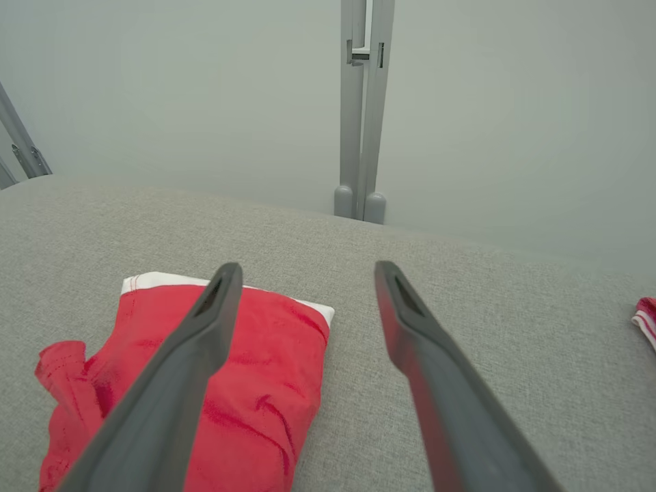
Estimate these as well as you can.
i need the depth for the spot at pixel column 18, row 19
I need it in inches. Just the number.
27.5

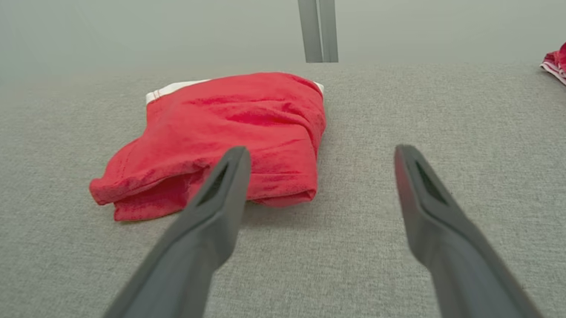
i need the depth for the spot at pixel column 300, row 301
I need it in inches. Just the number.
8.3

